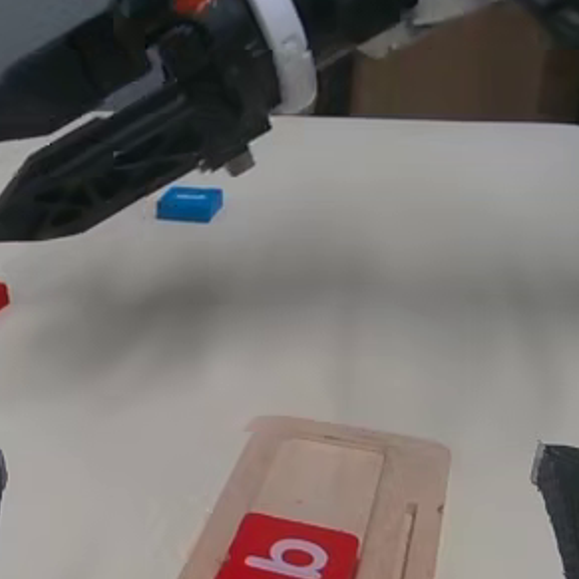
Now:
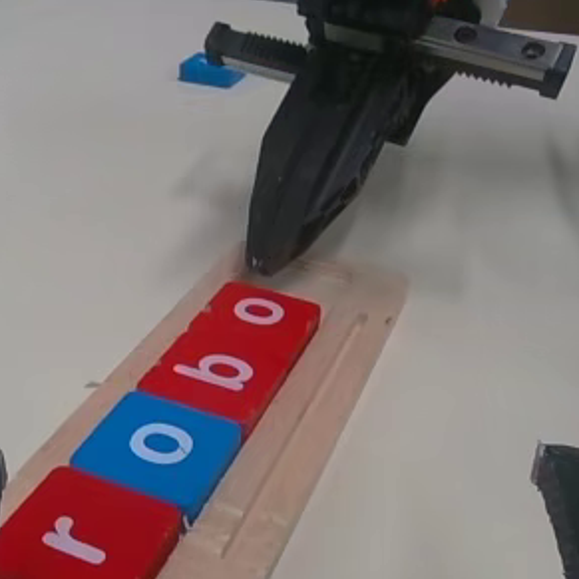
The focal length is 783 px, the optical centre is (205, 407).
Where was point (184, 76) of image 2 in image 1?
[162, 215]
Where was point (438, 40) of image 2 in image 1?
moved
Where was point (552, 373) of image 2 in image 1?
out of view
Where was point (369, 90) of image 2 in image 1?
moved
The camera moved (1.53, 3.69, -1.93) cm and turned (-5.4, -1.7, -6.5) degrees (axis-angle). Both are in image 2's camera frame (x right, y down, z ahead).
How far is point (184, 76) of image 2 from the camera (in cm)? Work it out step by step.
Match in image 1: (162, 215)
Lens distortion: small
Corrected for the turn = (162, 215) rotated by (5.4, 1.7, 6.5) degrees = (211, 133)
Parallax in y = 133 − 76 = 57 px
Pixels from centre = 133 − 407 = -274 px
Depth = (focal length × move down − pixels from centre × move ahead) / parallax = (783 × 3.69 − (-274) × (-1.93)) / 57 = (2889.27 − 528.82) / 57 = 2360.45 / 57 = 41.4 cm
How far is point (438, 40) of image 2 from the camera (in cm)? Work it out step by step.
Match in image 1: it moved, so can't triangulate
Estimated depth ≈ 22.5 cm
